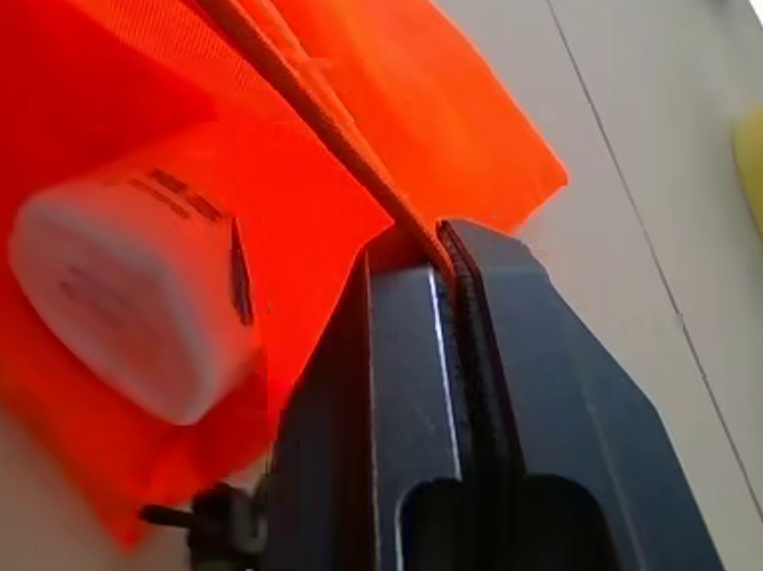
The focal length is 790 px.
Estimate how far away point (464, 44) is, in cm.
25.3
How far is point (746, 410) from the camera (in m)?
0.310
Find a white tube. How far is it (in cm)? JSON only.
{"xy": [136, 288], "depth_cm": 11.9}
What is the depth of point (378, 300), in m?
0.072
